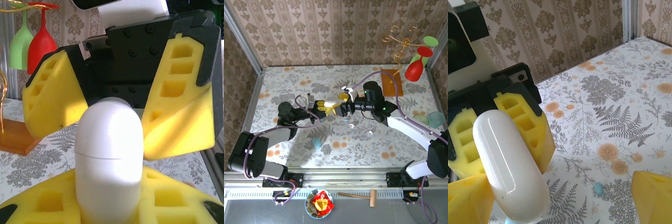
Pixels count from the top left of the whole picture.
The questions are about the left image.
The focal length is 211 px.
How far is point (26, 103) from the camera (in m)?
0.139
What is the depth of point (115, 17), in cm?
15.6
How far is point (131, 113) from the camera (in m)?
0.065
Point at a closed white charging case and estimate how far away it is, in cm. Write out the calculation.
Pixel: (108, 161)
Endpoints: (75, 164), (142, 164)
Span in the image = 142 - 75 = 67 px
Real span: about 2.0 cm
Distance = focal length * real span / span in the image = 211 * 2.0 / 67 = 6.3 cm
